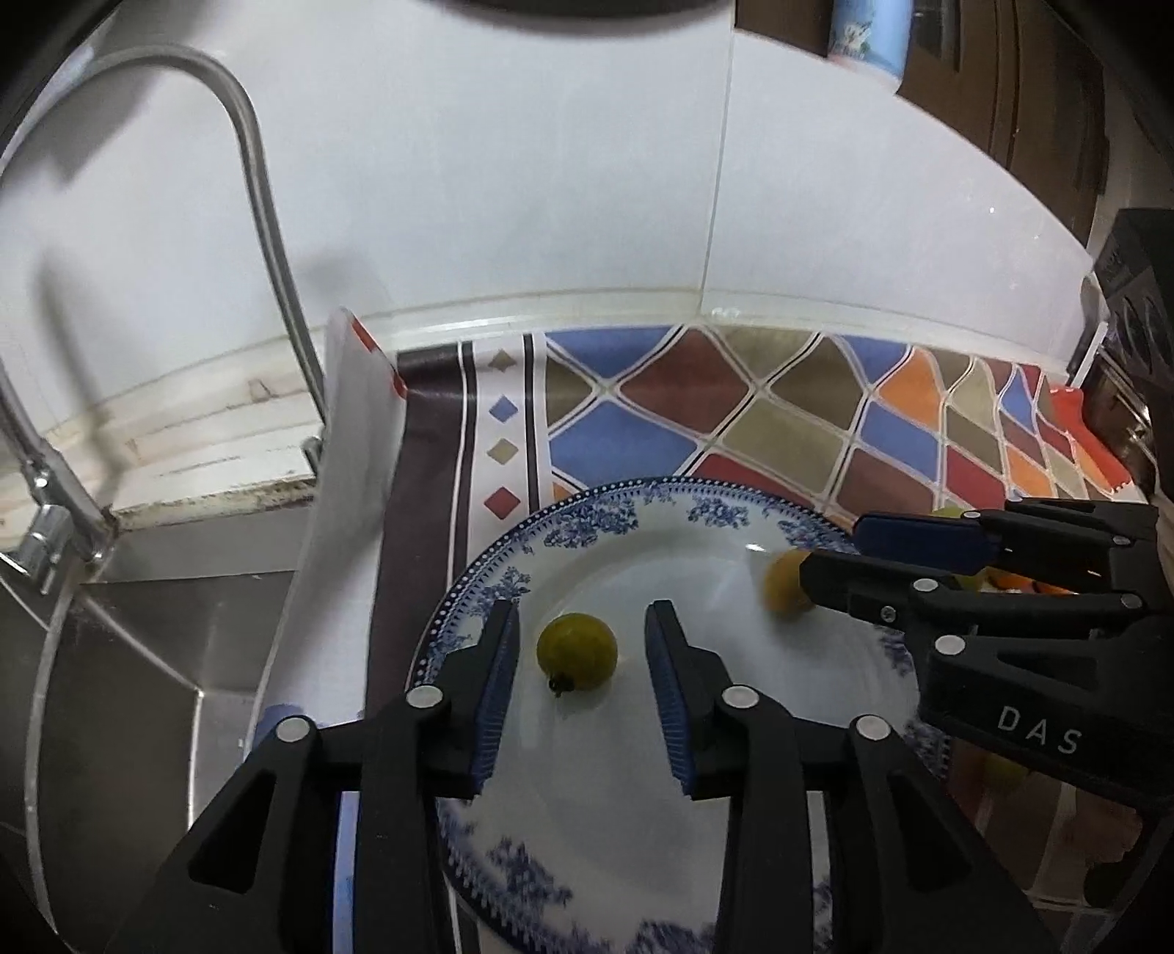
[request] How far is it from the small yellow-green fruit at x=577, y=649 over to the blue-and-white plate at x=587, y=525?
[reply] About 2.6 inches
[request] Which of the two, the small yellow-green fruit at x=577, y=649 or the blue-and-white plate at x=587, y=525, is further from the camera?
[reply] The blue-and-white plate
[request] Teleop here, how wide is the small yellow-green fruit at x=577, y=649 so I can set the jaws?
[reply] About 1.1 inches
